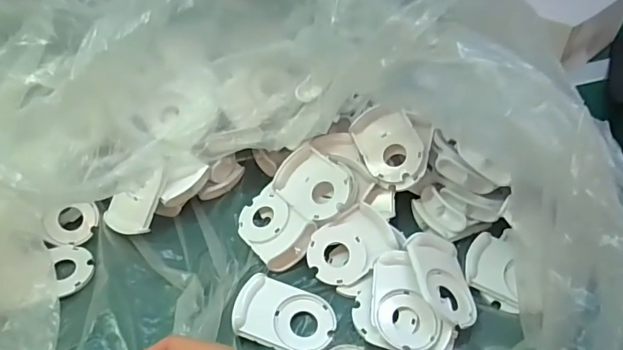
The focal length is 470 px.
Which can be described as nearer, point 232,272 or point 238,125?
point 232,272

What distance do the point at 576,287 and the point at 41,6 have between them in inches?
20.78

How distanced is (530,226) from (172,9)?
343mm

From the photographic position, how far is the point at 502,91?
32.4 cm

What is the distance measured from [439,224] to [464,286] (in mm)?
66

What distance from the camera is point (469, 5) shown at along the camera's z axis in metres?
0.360

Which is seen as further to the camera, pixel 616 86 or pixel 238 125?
pixel 616 86

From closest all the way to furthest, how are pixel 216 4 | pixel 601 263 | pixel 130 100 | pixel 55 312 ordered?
1. pixel 601 263
2. pixel 55 312
3. pixel 216 4
4. pixel 130 100

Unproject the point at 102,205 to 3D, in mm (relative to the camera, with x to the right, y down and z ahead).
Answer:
(-215, 32, 480)

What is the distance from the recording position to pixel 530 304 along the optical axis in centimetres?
35.8

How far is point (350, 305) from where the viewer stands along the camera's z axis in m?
0.403

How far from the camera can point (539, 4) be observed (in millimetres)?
728

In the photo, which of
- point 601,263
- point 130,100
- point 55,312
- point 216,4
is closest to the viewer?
point 601,263

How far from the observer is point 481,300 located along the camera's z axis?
1.334 feet

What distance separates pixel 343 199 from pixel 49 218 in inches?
11.52

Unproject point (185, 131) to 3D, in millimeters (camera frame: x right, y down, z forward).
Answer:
(-124, -43, 457)

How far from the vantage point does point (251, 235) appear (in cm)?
45.7

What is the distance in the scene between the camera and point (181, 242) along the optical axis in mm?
462

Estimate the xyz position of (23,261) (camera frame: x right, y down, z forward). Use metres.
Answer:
(-0.251, 0.075, 0.406)

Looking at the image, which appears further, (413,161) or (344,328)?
(413,161)

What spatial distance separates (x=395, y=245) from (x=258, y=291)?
12.8 cm

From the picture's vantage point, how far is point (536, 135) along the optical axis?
32.0 centimetres

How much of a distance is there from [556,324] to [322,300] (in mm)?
182
